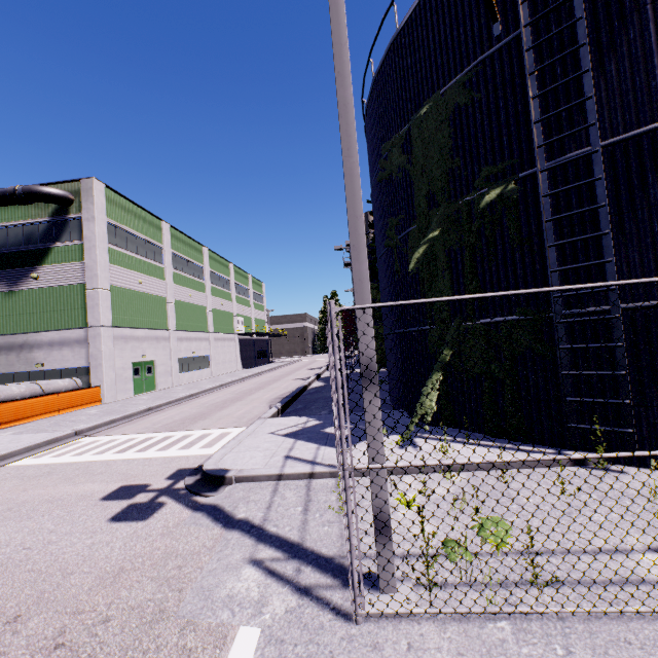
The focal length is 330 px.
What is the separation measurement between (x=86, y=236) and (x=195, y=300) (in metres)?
13.8

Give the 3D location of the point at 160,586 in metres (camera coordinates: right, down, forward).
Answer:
(-2.11, 3.23, 4.12)

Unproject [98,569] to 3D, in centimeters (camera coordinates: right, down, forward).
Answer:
(-321, 333, 457)

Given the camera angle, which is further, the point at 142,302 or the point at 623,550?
the point at 142,302

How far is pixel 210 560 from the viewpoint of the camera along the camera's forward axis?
179 inches

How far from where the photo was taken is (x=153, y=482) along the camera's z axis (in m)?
7.57

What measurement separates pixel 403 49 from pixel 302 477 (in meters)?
12.4

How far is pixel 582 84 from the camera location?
21.1 feet

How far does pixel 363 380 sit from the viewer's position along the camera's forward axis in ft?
11.6

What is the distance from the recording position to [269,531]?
16.4ft

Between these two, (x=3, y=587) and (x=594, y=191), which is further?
(x=594, y=191)

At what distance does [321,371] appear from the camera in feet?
101

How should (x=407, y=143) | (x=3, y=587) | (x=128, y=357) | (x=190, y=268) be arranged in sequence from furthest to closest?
(x=190, y=268) → (x=128, y=357) → (x=407, y=143) → (x=3, y=587)

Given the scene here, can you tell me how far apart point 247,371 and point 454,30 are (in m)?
39.0

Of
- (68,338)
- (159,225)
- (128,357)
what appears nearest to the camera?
(68,338)

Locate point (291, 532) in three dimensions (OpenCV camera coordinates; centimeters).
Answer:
(-56, 303, 491)

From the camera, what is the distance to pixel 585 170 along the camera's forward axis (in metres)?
6.43

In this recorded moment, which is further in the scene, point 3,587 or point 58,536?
point 58,536

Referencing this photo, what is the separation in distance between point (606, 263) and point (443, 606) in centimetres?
625

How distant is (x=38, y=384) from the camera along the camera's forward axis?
18.6 m

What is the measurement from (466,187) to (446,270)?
210 centimetres

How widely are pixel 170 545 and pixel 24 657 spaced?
72.3 inches

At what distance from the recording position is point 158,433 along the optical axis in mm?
12438
